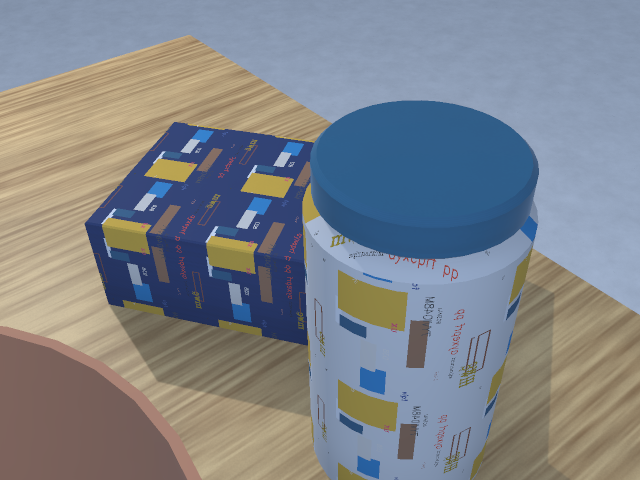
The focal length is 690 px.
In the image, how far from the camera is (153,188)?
14.00 inches

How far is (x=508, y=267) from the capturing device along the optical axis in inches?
7.83

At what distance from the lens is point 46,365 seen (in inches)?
7.96

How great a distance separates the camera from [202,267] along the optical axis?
331mm

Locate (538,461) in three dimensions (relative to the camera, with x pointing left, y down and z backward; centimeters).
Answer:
(-9.4, 9.5, -29.4)

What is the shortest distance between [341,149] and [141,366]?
183 mm

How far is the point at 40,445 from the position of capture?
23.4cm

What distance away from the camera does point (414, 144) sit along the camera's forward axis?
0.212m

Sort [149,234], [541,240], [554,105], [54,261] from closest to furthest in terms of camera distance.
[149,234], [54,261], [541,240], [554,105]

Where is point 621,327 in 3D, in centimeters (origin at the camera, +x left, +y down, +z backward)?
(-15.5, 4.5, -35.2)

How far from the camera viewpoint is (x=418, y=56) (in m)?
2.267

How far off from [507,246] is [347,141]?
2.29 inches

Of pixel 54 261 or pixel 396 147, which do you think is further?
pixel 54 261

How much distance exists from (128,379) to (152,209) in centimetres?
8.4

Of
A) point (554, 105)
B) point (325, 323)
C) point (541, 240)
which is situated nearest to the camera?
point (325, 323)

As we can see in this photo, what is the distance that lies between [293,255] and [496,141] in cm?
12.6

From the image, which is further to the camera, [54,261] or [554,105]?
[554,105]

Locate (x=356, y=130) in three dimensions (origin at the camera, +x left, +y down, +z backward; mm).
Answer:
(-12, -35, -219)

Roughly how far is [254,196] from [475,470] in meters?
0.166

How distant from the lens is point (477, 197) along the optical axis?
190 millimetres

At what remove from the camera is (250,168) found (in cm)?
36.8

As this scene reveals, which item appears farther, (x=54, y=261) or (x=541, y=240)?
(x=541, y=240)

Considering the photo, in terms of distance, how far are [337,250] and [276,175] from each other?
0.549 ft
